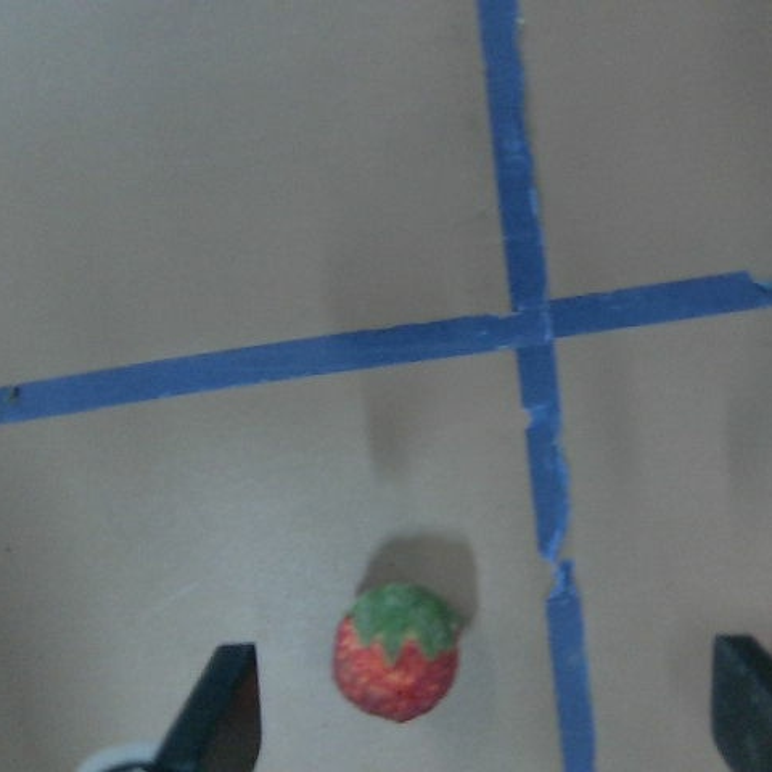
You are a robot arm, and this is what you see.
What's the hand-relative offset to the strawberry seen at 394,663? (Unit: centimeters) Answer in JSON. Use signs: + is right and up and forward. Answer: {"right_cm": -1.9, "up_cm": -0.8, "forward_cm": 1.3}
